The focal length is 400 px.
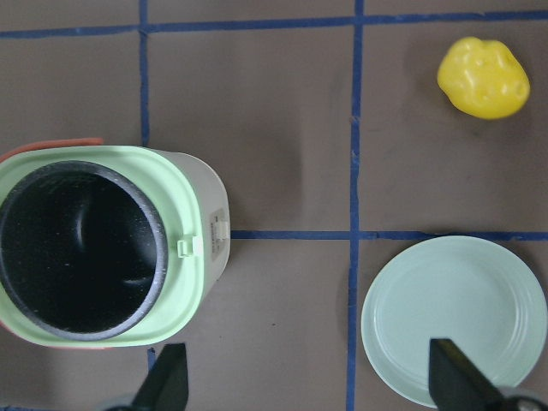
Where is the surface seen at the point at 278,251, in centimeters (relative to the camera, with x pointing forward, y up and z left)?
(47.0, -5.8, 0.1)

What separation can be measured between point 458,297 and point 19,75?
0.580 meters

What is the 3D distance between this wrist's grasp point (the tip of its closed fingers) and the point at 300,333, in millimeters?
335

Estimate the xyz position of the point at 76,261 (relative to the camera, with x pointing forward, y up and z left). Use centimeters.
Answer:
(37.7, -5.6, 19.3)

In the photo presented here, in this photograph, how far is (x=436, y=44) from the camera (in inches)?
16.93

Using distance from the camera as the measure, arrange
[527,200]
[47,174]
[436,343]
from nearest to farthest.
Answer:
[436,343] → [47,174] → [527,200]

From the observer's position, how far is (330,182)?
1.497 feet

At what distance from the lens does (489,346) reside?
453 millimetres

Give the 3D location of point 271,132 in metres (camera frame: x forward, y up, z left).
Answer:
(0.456, 0.081, 0.008)

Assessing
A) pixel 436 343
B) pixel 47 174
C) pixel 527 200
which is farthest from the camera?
pixel 527 200

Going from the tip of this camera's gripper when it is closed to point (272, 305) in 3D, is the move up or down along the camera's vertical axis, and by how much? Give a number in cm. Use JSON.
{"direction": "down", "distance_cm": 6.4}

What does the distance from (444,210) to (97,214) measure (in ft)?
1.230

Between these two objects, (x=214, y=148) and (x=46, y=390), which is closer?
(x=214, y=148)

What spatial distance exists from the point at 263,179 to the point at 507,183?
0.274 meters

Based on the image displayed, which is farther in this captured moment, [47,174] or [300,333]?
[300,333]

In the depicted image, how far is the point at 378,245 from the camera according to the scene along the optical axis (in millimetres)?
460

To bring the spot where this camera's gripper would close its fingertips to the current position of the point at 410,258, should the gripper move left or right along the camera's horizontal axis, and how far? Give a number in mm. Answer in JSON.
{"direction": "right", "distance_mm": 135}

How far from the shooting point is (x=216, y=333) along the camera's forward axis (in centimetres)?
48.8

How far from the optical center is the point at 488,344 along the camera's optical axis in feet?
1.488

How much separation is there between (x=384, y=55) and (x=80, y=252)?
14.86 inches

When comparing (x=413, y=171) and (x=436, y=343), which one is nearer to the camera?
(x=436, y=343)

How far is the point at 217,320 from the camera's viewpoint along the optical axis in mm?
486

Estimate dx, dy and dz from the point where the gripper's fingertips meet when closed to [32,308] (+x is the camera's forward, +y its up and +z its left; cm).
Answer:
(14.1, -2.1, 19.9)

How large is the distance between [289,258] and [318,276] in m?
0.041

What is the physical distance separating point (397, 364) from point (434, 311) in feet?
0.248

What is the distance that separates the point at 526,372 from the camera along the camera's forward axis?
1.442 ft

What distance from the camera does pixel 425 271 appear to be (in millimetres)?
448
